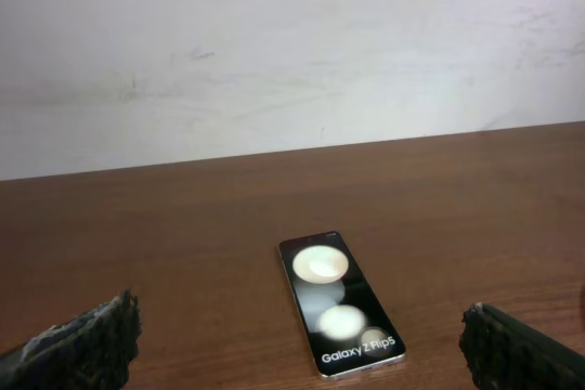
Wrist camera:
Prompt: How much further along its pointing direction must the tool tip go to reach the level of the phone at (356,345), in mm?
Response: 124

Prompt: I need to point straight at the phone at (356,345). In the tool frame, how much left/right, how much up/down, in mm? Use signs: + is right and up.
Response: (+39, -153)

